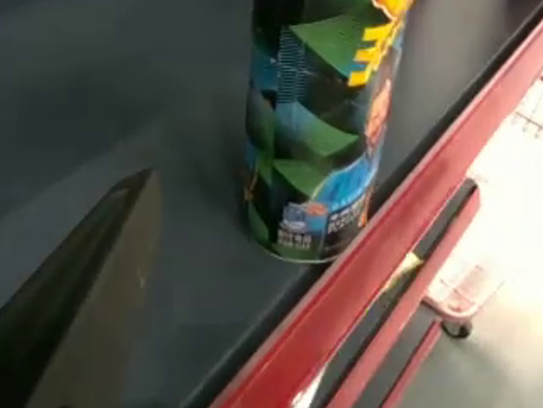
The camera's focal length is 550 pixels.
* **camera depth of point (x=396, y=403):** 45.5 in
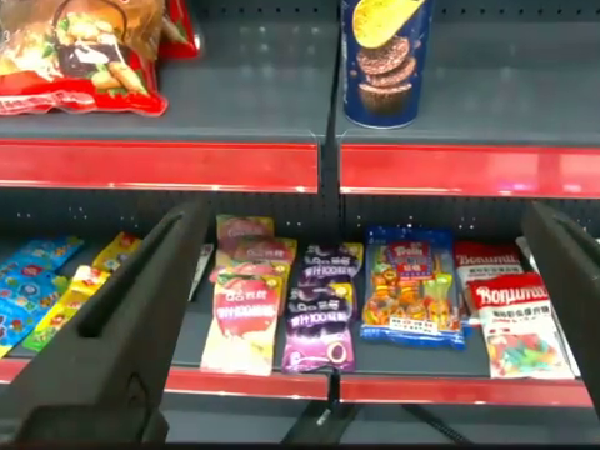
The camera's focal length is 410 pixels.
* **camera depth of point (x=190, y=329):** 27.1 in
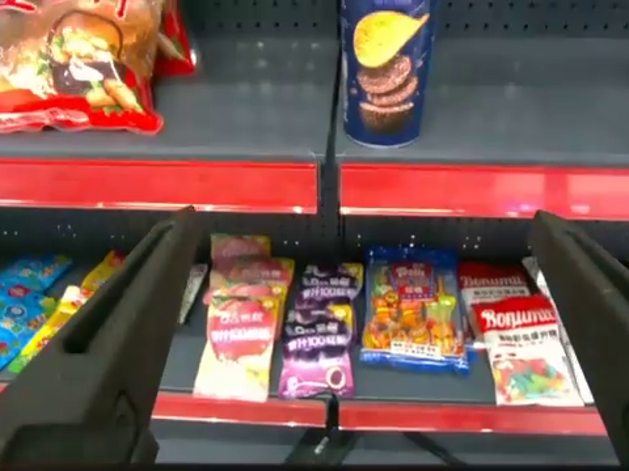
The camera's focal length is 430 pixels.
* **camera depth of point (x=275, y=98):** 16.7 in
